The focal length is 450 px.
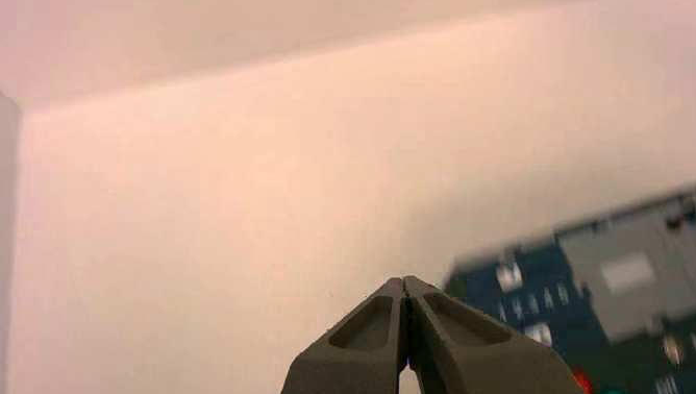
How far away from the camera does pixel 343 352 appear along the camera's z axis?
8.5 centimetres

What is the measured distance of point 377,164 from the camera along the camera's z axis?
55.7 cm

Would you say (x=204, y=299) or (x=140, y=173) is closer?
(x=204, y=299)

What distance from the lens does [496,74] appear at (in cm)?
61.5

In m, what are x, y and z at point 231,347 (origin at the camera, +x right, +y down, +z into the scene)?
(-0.118, 0.155, 0.462)

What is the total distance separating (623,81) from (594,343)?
405 mm

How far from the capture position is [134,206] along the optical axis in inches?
21.35

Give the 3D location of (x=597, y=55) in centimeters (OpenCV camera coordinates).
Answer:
(35.4, -20.1, 62.6)

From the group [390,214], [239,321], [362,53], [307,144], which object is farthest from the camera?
[362,53]

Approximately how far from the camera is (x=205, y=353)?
1.512 feet

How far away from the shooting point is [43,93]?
0.60 metres

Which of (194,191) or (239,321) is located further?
(194,191)

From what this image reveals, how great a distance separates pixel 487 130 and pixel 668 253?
0.25 metres

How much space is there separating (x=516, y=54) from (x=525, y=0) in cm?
10.0

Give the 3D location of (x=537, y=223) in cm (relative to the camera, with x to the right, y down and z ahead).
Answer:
(22.0, 3.1, 51.2)

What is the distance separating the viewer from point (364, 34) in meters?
0.65

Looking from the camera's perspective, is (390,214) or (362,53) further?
(362,53)

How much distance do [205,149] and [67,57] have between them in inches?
7.53

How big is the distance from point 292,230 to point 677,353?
15.40 inches

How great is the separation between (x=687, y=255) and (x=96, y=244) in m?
0.61

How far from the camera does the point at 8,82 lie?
57.1 cm

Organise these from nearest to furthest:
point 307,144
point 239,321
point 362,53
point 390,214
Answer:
point 239,321
point 390,214
point 307,144
point 362,53

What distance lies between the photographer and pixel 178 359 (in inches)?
18.10
